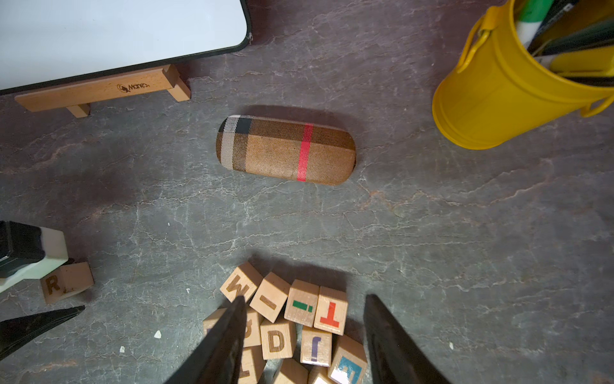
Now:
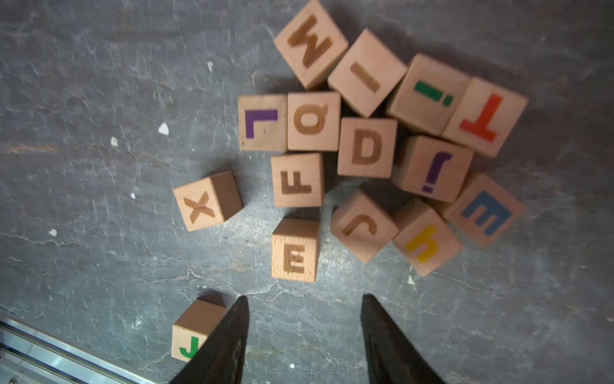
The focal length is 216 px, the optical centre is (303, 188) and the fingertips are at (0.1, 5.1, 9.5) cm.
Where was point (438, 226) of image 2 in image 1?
out of view
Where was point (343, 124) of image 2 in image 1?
[261, 329]
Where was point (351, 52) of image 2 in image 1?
[259, 290]
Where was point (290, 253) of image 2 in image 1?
out of view
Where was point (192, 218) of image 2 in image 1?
out of view
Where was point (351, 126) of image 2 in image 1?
[265, 329]
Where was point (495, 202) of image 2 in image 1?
[351, 362]
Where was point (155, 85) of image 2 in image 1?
[153, 306]
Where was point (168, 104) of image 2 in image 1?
[161, 317]
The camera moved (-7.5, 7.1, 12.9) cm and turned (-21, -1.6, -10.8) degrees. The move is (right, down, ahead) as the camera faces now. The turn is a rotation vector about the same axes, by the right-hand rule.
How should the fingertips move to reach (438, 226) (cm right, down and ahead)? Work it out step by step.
Match in image 1: out of view, so can't triangulate
Depth by eye ≈ 12.4 cm
Right of the camera ≈ 7.8 cm
Down from the camera ≈ 2.0 cm
From the fingertips = (right, down, depth) − fingertips = (7.8, 2.0, 12.4) − (0.1, 5.1, 9.5) = (7.7, -3.1, 2.9) cm
Between the fingers? no
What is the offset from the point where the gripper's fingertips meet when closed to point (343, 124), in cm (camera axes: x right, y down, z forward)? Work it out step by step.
Match in image 1: (261, 329)
Lens distortion: small, but non-square pixels can throw off triangulation
Depth by eye ≈ 12.3 cm
Right of the camera ≈ 2.3 cm
Down from the camera ≈ -3.4 cm
From the fingertips = (right, down, depth) − fingertips = (2.3, -3.4, 12.3) − (0.1, 5.1, 9.5) = (2.2, -8.5, 2.8) cm
Between the fingers? no
